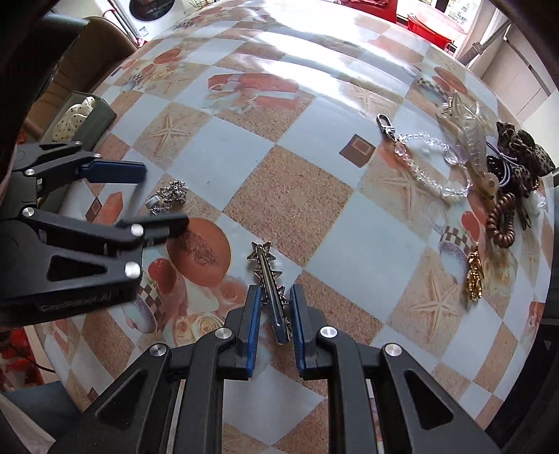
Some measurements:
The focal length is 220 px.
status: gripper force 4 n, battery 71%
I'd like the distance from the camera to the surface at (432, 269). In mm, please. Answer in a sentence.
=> It's roughly 121 mm from the lens.
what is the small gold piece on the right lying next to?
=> it's lying just below a brown coiled hair tie.
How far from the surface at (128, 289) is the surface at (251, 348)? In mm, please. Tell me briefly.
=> Roughly 57 mm.
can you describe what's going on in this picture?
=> a black gripper is reaching over a table covered with a checkered, seashell and starfish patterned surface. a few shiny hair clip or jewelry-like pieces lie in the middle and to the left, and a row of beaded pieces and dark hair ties sits along the right side. there's some red stuff in the background past the table edge.
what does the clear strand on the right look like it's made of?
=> it looks like clear glass or plastic beads.
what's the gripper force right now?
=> 4 n
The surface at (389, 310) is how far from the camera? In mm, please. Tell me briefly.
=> Roughly 120 mm.
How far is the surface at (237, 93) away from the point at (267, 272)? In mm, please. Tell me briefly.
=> Somewhere around 160 mm.
